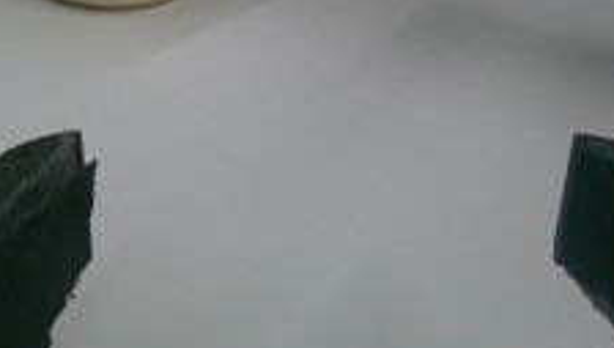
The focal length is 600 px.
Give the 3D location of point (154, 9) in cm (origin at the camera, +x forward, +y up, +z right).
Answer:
(32.8, 9.4, -8.7)

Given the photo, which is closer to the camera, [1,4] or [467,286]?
[467,286]

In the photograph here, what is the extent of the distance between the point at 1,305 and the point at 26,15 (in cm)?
27.7

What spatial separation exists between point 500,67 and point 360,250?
0.572 ft

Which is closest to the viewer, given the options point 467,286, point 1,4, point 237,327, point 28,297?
point 28,297

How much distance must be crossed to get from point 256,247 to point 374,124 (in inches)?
3.81

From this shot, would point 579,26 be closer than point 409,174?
No

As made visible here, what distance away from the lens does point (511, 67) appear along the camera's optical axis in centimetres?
34.5

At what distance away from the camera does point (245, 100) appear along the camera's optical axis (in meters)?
0.279

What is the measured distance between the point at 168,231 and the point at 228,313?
4.0 centimetres

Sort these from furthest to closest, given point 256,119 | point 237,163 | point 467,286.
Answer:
point 256,119, point 237,163, point 467,286

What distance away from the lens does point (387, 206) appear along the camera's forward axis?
0.797 ft

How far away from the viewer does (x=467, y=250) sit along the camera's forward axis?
0.765 ft

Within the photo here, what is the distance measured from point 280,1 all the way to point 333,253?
0.640ft

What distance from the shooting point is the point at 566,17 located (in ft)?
1.341

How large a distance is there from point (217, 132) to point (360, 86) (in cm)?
8.5

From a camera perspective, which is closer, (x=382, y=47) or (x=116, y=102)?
(x=116, y=102)

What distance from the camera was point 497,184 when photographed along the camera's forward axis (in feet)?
0.867

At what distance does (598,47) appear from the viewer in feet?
1.248

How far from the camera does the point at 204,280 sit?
0.202 m

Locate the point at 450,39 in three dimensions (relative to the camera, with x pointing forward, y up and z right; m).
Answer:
(0.358, 0.081, 0.086)

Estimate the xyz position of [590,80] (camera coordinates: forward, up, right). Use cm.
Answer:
(34.9, 5.4, 16.3)

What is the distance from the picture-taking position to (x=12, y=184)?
0.244ft
